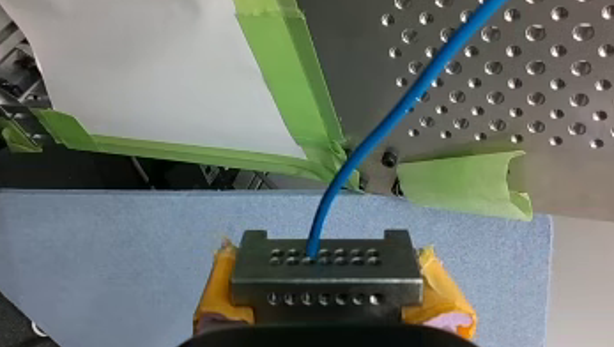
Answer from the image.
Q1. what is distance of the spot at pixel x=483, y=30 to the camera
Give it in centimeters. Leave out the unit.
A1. 26.0

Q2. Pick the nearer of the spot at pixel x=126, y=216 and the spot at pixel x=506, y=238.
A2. spot at pixel x=506, y=238

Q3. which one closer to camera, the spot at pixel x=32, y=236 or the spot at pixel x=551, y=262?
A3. spot at pixel x=551, y=262

